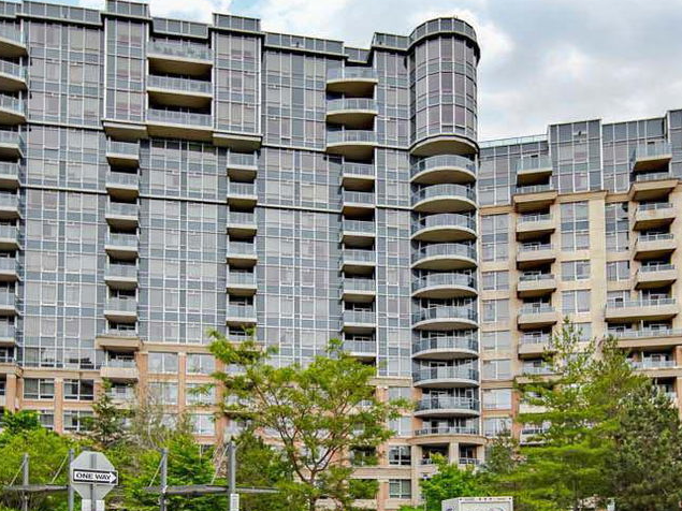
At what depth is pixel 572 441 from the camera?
53.4 meters

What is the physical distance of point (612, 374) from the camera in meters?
55.7

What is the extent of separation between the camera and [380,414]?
4882cm

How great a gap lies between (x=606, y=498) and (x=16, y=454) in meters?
28.1

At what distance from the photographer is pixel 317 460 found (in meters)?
48.9

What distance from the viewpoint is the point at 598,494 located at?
52.2 metres

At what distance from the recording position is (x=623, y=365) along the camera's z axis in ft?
187

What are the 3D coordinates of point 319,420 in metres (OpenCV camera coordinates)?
(-0.79, 7.16, 48.50)

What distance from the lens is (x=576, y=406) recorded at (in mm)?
53965

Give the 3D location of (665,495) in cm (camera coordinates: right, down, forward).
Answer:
(1530, 1143, 5017)

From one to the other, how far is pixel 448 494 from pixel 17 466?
94.9 feet

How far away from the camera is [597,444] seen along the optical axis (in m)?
52.4

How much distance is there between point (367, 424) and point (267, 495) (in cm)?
511

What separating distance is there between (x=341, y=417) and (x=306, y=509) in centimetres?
531

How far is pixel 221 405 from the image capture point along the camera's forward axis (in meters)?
64.9

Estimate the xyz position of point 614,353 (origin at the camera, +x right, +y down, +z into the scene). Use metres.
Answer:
(14.86, 5.39, 57.93)
